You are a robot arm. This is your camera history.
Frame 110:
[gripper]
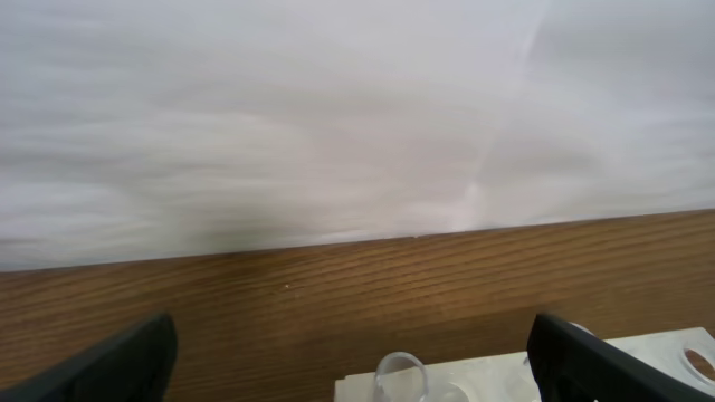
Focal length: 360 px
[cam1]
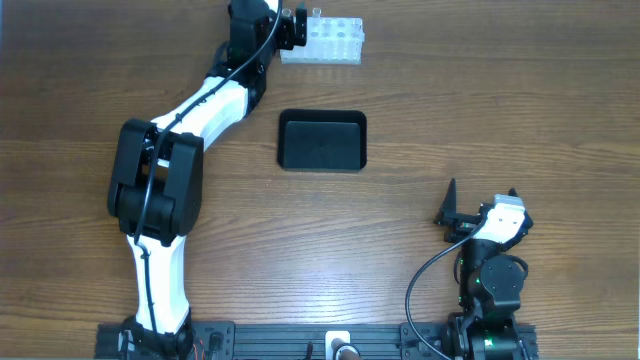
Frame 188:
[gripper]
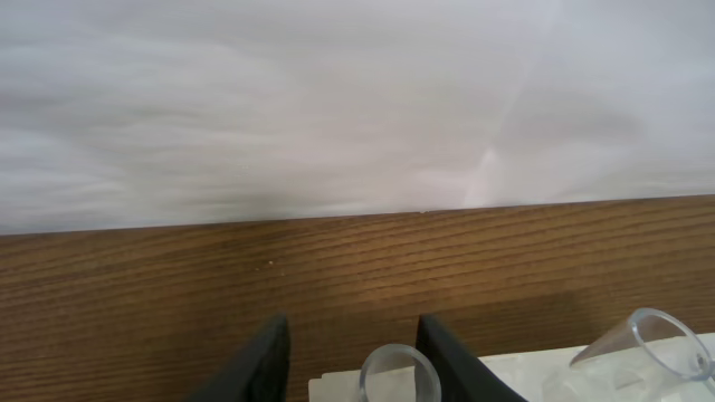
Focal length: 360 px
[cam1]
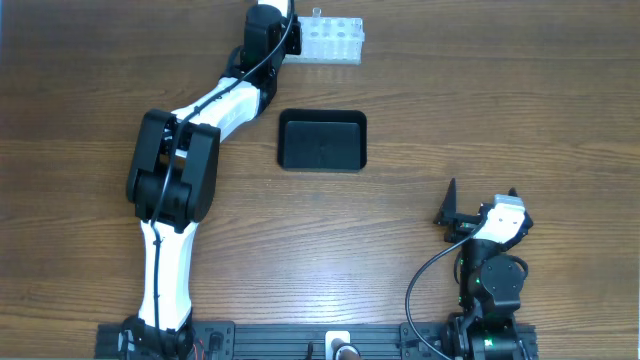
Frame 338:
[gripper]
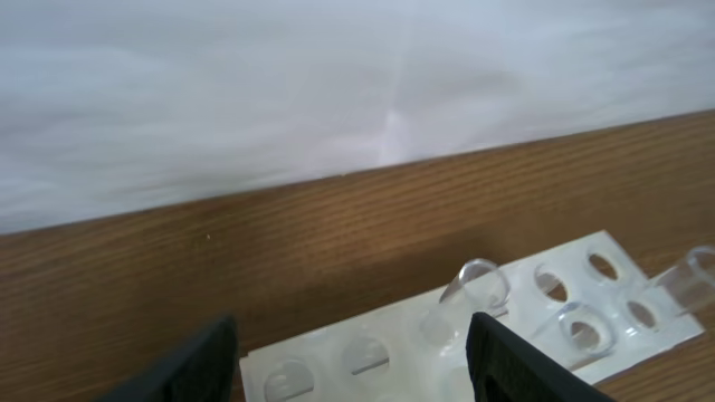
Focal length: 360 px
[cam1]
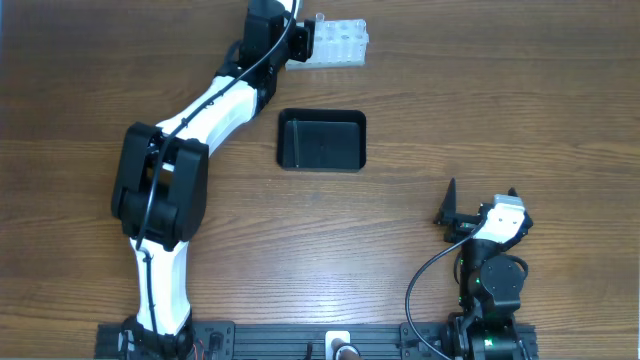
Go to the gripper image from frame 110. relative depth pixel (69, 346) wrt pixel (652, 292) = -55 millimetres
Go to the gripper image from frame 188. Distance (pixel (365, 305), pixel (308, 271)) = 44 millimetres
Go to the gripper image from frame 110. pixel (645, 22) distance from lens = 218 millimetres
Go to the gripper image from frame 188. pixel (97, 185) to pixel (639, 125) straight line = 369 millimetres
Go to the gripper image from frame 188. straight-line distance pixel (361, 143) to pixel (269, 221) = 94 millimetres
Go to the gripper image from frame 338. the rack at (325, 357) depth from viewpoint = 132 millimetres
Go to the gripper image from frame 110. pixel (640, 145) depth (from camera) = 296 millimetres
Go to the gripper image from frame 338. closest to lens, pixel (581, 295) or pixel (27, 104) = pixel (581, 295)
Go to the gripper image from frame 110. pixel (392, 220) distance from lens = 309 millimetres
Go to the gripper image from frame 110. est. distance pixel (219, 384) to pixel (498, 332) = 197 millimetres
